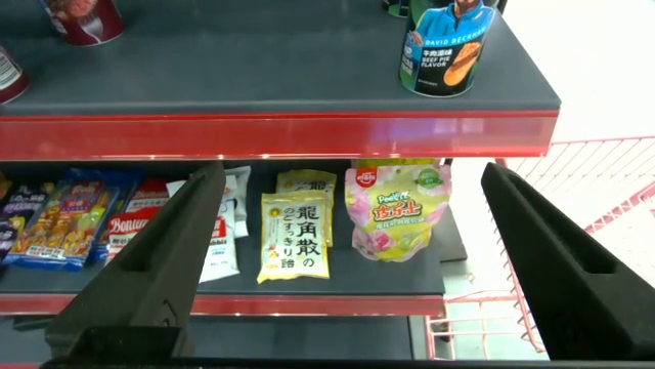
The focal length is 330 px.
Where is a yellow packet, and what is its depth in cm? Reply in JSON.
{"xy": [295, 236], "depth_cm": 70.6}
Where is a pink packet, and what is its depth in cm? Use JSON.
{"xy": [398, 209], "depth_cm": 59.3}
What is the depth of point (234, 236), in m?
0.708
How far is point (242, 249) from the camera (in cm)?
70.6
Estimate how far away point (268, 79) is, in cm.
31.6
